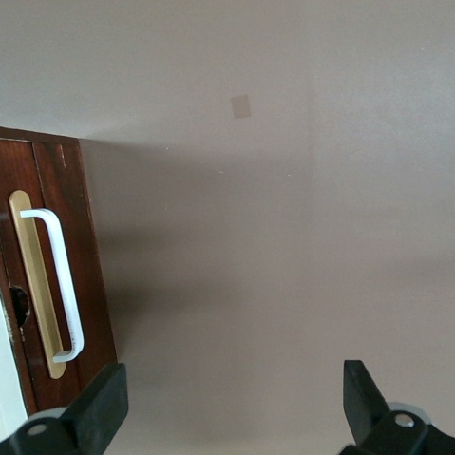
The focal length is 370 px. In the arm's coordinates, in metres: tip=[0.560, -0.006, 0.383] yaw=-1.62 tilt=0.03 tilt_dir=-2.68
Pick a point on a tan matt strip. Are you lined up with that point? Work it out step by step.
Tan matt strip: at (32, 284)
Spot straight below the gripper: (247, 219)
Offset right in the image ~ -0.218 m
Offset up in the image ~ -0.039 m
Image right, in the arm's axes = (cos(yaw), sin(yaw)) = (cos(-1.62), sin(-1.62)) = (-0.049, -0.999)
Image up, in the arm's axes = (-sin(yaw), cos(yaw)) = (0.999, -0.049)
Move = offset right * image right + offset up * image up = -0.218 * (-0.049, -0.999) + (-0.039) * (0.999, -0.049) = (-0.028, 0.220) m
New position = tip + move = (0.560, -0.006) + (-0.028, 0.220) = (0.532, 0.214) m
Length of the move = sqrt((-0.028)**2 + 0.220**2) = 0.222 m
Lined up (within 0.02 m)? 0.222 >= 0.02, so no
